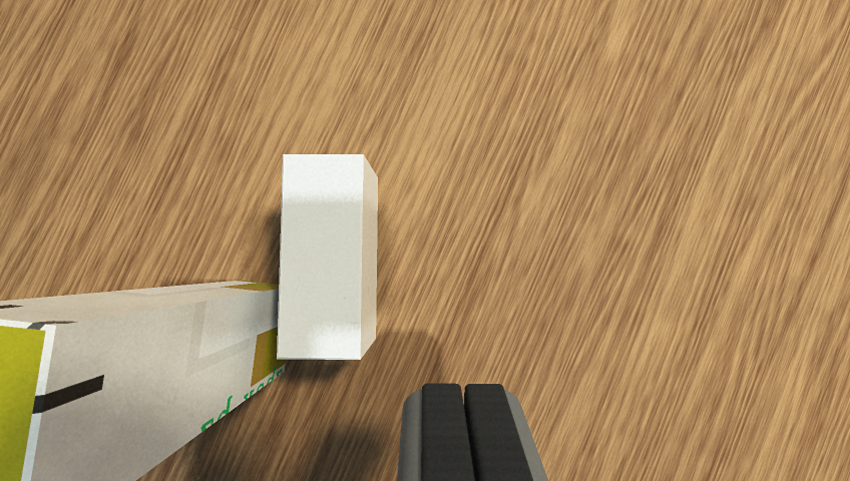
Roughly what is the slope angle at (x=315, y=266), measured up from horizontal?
0 deg
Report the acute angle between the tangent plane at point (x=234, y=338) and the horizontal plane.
90 deg
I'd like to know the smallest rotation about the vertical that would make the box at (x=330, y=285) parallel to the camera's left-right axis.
90 deg
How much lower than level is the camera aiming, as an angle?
86 deg
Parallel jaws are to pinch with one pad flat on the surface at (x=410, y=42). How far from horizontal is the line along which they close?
90 deg
